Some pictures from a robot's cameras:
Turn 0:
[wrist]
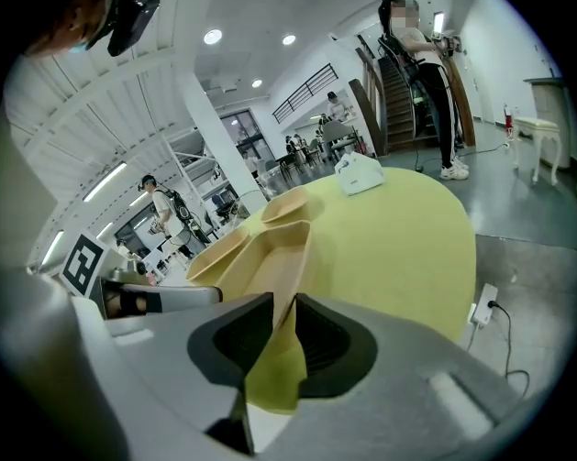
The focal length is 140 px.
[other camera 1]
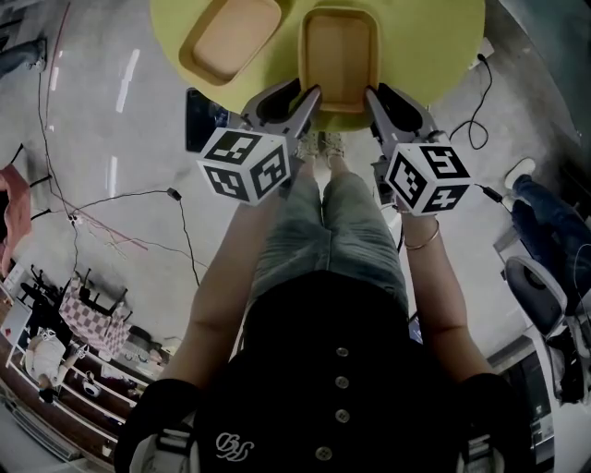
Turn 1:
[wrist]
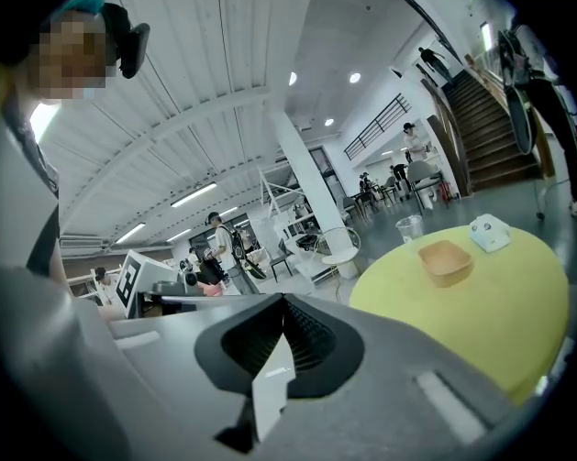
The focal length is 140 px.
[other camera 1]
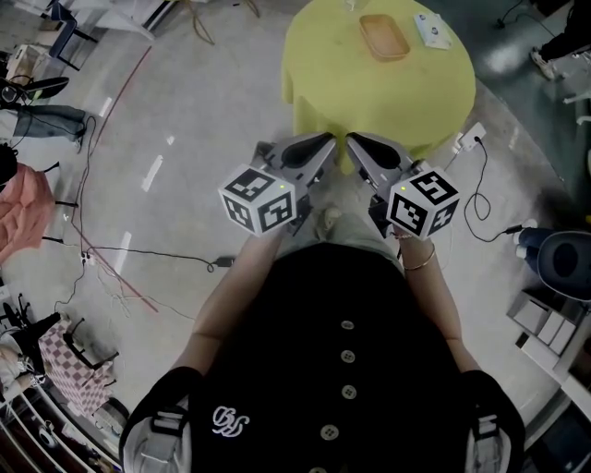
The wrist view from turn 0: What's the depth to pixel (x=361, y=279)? 13.4 centimeters
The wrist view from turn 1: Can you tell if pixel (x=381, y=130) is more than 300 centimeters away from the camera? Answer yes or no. Yes
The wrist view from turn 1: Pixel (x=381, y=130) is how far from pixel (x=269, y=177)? 636.8 centimeters
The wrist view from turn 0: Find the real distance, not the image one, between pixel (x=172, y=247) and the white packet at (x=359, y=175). 350.7 centimeters
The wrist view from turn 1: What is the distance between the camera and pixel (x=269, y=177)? 210.0 centimeters
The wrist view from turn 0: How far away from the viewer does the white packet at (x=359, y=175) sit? 26.9 centimeters
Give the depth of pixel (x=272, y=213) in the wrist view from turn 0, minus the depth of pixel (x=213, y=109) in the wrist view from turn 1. -83.8 centimeters
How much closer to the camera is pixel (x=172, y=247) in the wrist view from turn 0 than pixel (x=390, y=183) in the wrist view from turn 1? 101.3 centimeters
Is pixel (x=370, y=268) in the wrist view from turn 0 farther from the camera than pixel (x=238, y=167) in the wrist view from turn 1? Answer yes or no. No
